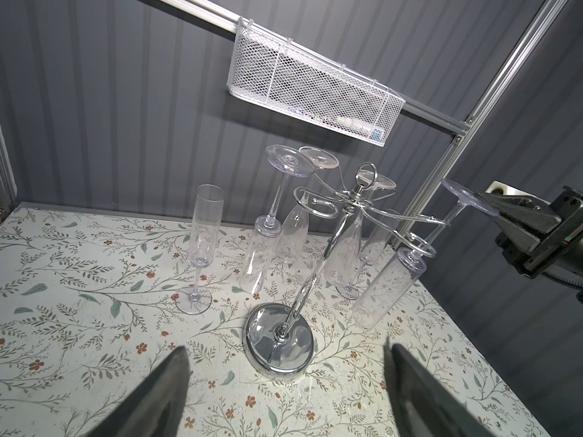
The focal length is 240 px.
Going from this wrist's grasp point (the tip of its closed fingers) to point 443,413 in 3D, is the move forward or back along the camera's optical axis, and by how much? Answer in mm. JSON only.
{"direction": "back", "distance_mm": 32}

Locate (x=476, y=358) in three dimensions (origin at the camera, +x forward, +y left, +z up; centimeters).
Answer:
(65.6, -49.0, -34.9)

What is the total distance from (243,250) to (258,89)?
1.241 ft

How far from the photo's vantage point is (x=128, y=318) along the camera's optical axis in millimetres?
430

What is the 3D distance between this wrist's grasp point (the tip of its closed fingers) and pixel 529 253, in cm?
34.9

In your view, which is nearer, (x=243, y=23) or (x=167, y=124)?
(x=243, y=23)

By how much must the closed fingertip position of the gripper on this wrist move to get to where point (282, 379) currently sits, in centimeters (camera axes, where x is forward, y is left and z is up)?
(34.9, 1.4, -22.2)

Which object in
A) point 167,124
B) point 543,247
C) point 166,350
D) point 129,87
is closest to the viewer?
point 543,247

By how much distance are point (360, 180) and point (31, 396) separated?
511 mm

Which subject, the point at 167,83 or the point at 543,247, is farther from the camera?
the point at 167,83

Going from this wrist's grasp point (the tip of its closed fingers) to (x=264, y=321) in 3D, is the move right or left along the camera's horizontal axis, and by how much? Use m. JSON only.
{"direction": "left", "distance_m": 0.053}

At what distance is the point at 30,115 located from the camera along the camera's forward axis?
483 millimetres

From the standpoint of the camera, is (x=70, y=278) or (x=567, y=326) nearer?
(x=70, y=278)

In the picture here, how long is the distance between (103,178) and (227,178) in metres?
0.30

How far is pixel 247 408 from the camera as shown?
0.39 m

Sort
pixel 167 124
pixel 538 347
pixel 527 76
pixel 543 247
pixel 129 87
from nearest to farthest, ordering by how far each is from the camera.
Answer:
pixel 543 247 → pixel 129 87 → pixel 167 124 → pixel 538 347 → pixel 527 76

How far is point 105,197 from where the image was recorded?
61.9cm

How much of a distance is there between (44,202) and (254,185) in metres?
0.52

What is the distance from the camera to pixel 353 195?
13.33 inches

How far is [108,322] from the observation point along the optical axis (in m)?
0.41

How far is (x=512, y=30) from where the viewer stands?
0.69 metres

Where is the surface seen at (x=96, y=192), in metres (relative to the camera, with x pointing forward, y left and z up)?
(0.606, 0.491, 0.060)

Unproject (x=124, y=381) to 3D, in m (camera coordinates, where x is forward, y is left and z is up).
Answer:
(0.360, 0.249, -0.228)

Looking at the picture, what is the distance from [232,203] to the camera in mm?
742

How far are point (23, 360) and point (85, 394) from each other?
0.10 m

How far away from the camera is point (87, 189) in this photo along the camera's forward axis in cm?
59.5

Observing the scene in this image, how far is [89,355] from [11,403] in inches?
3.28
